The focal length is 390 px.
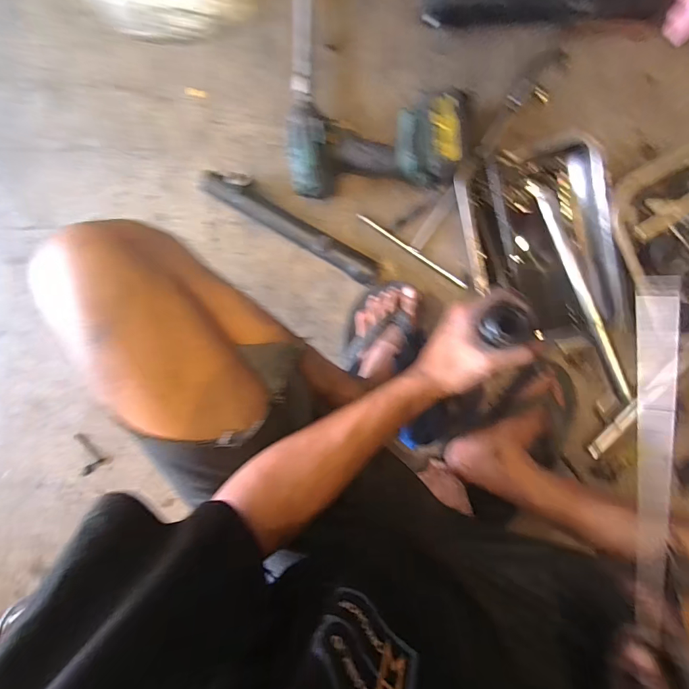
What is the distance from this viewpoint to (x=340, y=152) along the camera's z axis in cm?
57.4

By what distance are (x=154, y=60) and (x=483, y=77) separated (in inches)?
20.33

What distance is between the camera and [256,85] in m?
0.603

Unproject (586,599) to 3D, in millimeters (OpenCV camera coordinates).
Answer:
(227, 239, 365)

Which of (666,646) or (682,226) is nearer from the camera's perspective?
(666,646)

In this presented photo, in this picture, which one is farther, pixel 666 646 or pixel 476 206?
pixel 476 206

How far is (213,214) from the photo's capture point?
2.079 ft

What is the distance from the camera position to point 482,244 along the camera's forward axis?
60.3cm

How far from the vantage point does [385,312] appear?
0.606 m

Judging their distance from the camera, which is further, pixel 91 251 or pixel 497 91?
pixel 497 91

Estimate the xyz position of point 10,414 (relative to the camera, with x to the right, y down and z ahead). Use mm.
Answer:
(-568, 118, 689)

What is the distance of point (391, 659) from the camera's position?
0.856 ft

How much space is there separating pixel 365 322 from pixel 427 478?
0.853 ft

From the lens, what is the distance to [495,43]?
0.605 meters

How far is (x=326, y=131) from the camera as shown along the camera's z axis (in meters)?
0.564

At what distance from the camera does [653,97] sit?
2.102ft

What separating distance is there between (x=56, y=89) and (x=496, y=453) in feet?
2.750

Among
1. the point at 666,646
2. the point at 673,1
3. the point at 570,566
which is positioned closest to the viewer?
the point at 666,646

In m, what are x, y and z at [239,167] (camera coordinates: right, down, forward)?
(-0.168, -0.288, 0.636)

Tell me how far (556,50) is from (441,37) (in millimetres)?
190

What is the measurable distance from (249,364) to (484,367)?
0.735 feet

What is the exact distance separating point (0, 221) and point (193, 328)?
579 millimetres

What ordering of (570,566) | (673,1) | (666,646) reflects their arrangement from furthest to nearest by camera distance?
(673,1), (570,566), (666,646)
